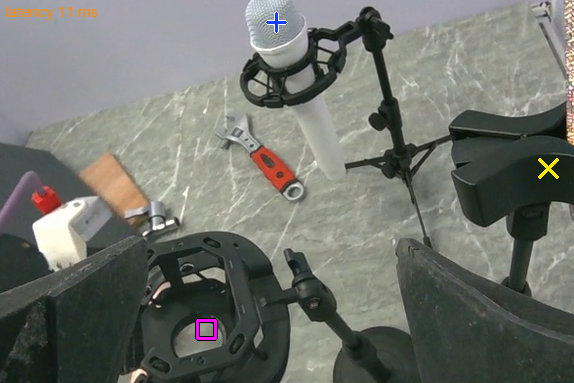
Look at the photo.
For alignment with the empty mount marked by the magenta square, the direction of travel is left.
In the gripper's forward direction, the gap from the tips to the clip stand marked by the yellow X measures 5.2cm.
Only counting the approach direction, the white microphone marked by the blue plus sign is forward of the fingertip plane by 23.6cm.
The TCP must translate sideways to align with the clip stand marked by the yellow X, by 12.7cm right.
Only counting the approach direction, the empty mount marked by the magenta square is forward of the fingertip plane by 2.7cm.
